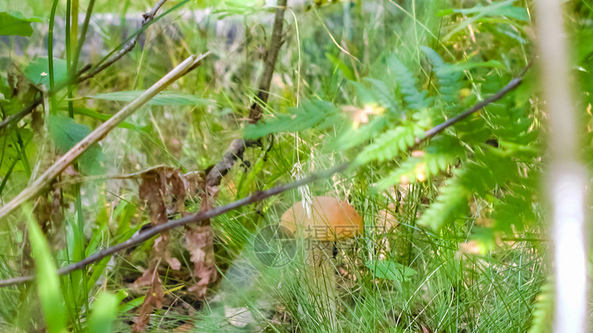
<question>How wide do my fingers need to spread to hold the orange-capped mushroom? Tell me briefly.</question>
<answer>Looks like 8.4 cm.</answer>
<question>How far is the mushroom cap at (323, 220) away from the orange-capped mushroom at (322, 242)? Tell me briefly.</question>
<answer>About 3.1 cm.</answer>
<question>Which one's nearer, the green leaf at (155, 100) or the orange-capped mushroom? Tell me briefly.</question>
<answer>the green leaf</answer>
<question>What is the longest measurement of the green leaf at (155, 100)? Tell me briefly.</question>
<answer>Looks like 10.5 cm.</answer>
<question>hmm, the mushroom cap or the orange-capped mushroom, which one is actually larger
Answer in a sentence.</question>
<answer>The orange-capped mushroom is bigger in reality.</answer>
